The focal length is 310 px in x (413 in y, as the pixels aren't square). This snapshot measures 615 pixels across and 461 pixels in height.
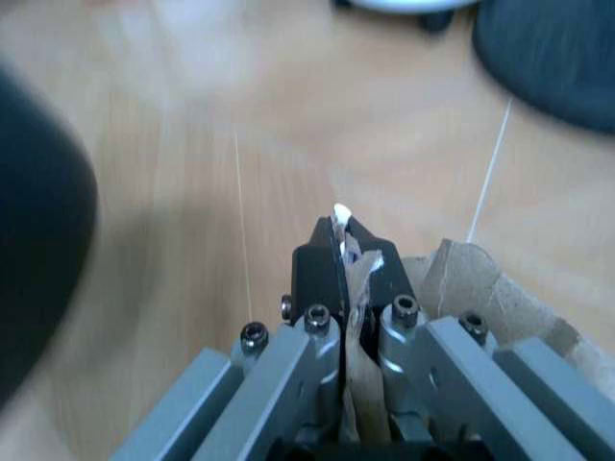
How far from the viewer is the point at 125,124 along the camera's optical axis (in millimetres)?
651

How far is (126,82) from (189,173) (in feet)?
1.177

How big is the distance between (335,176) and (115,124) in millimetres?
492

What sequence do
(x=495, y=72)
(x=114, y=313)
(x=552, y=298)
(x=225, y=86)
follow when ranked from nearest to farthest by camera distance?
1. (x=552, y=298)
2. (x=114, y=313)
3. (x=495, y=72)
4. (x=225, y=86)

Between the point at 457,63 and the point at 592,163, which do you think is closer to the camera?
the point at 592,163

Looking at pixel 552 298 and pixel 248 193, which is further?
pixel 248 193

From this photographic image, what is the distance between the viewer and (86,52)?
863 mm

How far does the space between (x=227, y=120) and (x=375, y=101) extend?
286 millimetres

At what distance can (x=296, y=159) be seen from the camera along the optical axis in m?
0.526

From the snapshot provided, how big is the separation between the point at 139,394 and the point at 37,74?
848mm

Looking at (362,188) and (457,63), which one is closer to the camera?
(362,188)

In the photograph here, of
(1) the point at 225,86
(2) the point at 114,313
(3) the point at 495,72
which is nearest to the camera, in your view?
(2) the point at 114,313

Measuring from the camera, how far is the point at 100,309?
429 mm

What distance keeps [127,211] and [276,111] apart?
297mm

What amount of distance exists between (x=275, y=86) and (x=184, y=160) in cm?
21.9

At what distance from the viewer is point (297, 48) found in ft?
2.321

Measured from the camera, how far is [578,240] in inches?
15.09

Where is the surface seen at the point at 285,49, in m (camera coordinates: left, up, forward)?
(0.044, 0.316, 0.715)

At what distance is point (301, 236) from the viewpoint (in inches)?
17.49

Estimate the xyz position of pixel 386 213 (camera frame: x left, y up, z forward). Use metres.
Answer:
(-0.118, 0.019, 0.445)

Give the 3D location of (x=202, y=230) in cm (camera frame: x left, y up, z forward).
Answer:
(15.8, 0.2, 47.7)

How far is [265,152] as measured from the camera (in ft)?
1.791

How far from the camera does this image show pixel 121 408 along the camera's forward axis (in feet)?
1.175
